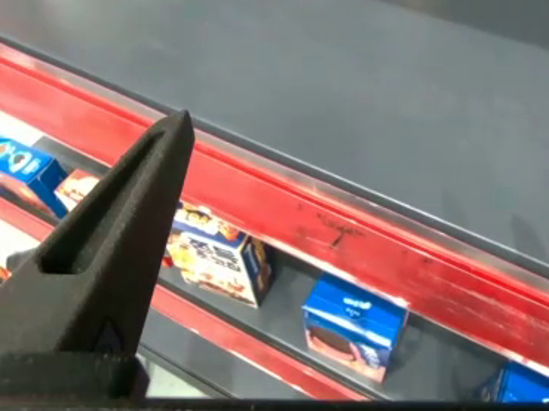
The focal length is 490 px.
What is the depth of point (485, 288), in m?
0.240
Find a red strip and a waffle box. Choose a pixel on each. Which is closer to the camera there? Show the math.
Red strip: pixel (466, 297), depth ≈ 24.9 cm
Waffle box: pixel (355, 322), depth ≈ 46.4 cm
Comparison: 24.9 < 46.4
Closer: red strip
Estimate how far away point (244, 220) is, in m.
0.289
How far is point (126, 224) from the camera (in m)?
0.086
